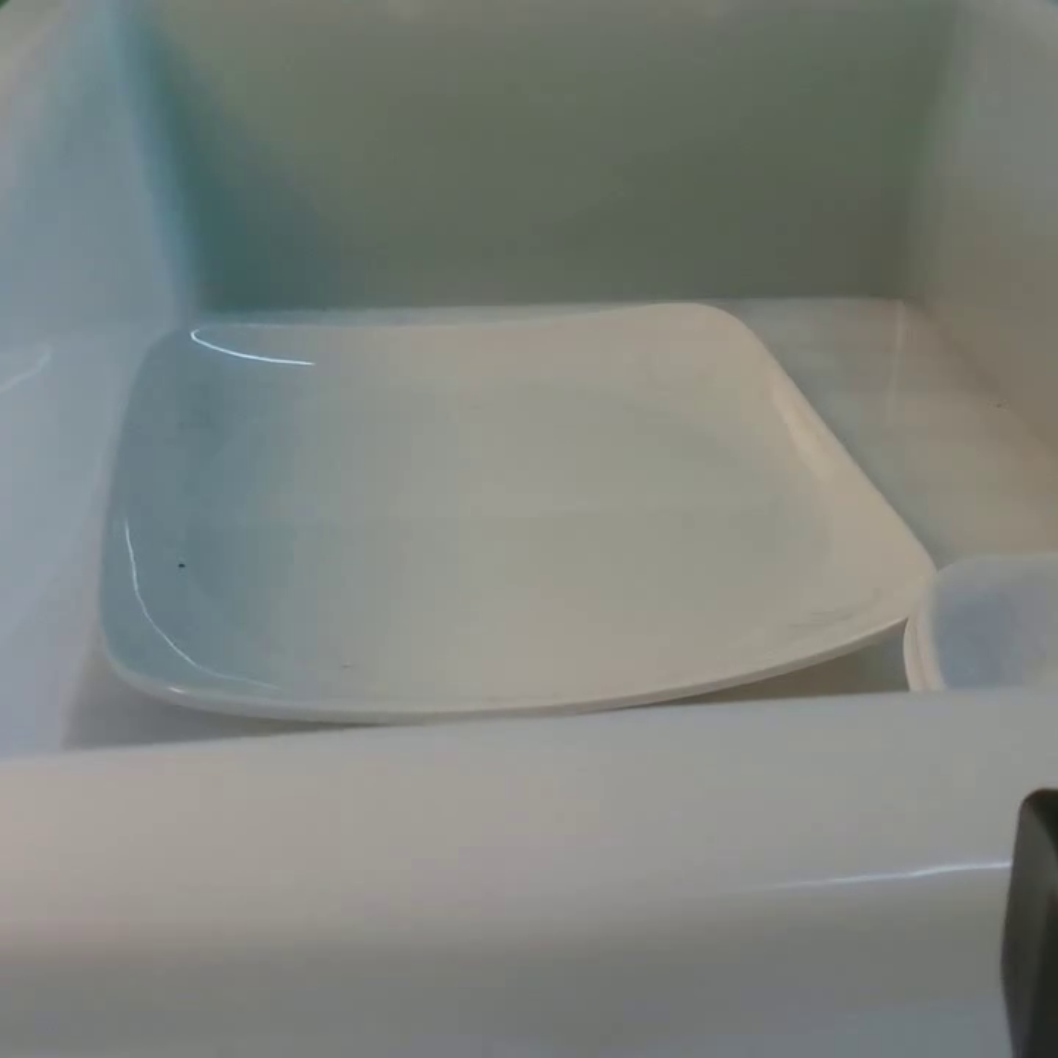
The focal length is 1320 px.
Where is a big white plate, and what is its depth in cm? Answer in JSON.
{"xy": [535, 512], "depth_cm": 44.2}
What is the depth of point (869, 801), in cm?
13.1
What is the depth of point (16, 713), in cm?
33.3
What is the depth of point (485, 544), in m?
0.42
